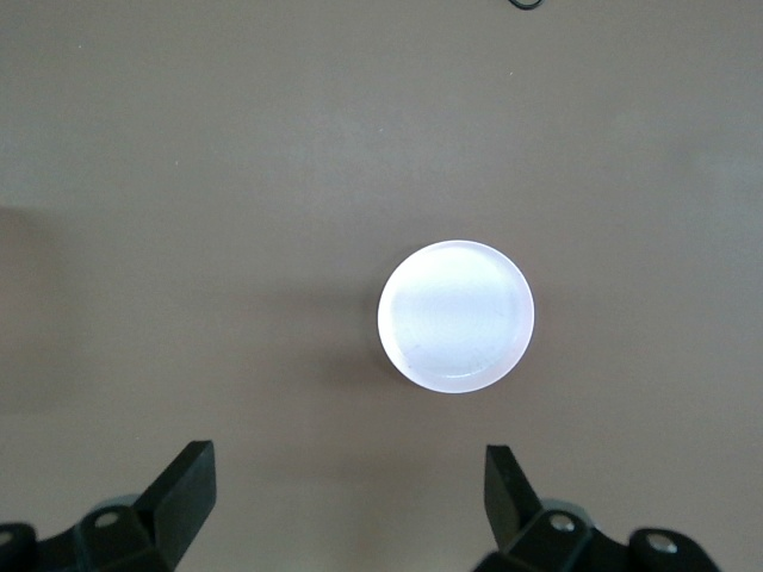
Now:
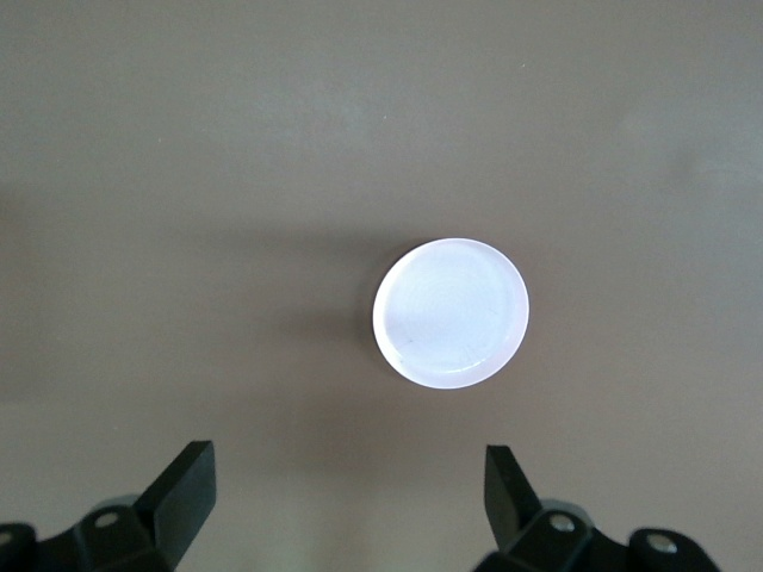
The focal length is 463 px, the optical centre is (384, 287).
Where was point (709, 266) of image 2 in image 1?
[722, 259]
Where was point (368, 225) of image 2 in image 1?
[371, 233]
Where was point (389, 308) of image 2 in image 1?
[394, 312]
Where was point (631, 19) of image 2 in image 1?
[613, 23]
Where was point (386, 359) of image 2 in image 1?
[394, 364]
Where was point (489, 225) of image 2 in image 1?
[489, 228]
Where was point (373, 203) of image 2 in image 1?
[374, 211]
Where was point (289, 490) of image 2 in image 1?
[304, 501]
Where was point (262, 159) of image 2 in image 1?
[269, 175]
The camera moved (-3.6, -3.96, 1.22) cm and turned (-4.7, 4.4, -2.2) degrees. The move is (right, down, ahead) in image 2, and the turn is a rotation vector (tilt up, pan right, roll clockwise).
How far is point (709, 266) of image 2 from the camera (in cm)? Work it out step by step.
In image 1: (722, 259)
Lens distortion: small
Corrected for the turn = (722, 259) rotated by (4.7, -4.4, 2.2) degrees = (674, 235)
Disparity in x = 674 - 709 = -35 px
Pixels from centre = 674 - 384 = 290 px
Depth = (focal length * move right - pixels from centre * move ahead) / disparity = (463 * (-3.6) - 290 * 1.22) / (-35) = (-1666.8 - 353.8) / (-35) = -2020.6 / (-35) = 57.7 cm
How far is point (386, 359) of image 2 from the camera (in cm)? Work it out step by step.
In image 1: (394, 364)
Lens distortion: small
Corrected for the turn = (394, 364) rotated by (4.7, -4.4, 2.2) degrees = (356, 325)
Disparity in y = 325 - 359 = -34 px
Pixels from centre = 325 - 287 = 38 px
Depth = (focal length * move down - pixels from centre * move ahead) / disparity = (463 * (-3.96) - 38 * 1.22) / (-34) = (-1833.48 - 46.36) / (-34) = -1879.84 / (-34) = 55.3 cm
